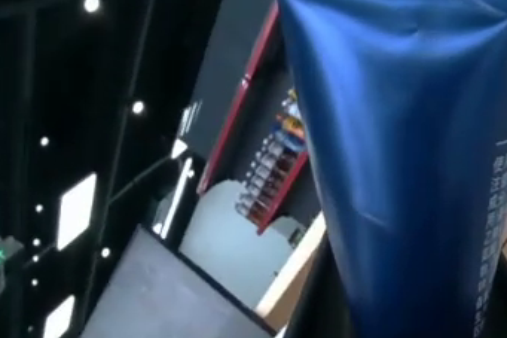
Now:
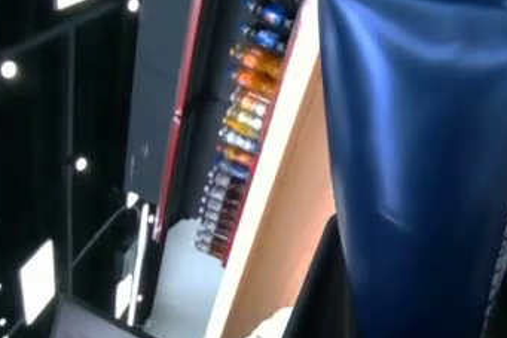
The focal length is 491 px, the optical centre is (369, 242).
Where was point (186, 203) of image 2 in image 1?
[235, 164]
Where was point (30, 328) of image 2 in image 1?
[59, 253]
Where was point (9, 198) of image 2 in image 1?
[66, 127]
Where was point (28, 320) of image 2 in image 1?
[60, 246]
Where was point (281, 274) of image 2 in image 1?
hidden
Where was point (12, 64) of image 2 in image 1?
out of view
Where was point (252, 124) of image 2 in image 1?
hidden
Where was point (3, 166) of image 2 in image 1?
[67, 94]
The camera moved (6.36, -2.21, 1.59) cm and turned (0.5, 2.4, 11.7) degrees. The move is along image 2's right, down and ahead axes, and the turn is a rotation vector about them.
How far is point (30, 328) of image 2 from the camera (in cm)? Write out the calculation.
Same point in image 1: (59, 253)
Lens distortion: small
Corrected for the turn = (59, 253) rotated by (-0.5, -2.4, -11.7) degrees = (39, 324)
Disparity in x = 39 - 30 = 9 px, too small to triangulate
Estimated depth ≈ 379.7 cm
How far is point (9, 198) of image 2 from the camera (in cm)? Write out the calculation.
Same point in image 1: (66, 127)
Lens distortion: small
Corrected for the turn = (66, 127) rotated by (-0.5, -2.4, -11.7) degrees = (20, 196)
Disparity in x = 20 - 9 = 11 px
Pixels from centre = 20 - 369 = -349 px
Depth = (focal length * move right - pixels from centre * move ahead) / disparity = (491 * 6.36 - (-349) * 1.59) / 11 = (3122.76 - (-554.91)) / 11 = 3677.67 / 11 = 334.3 cm
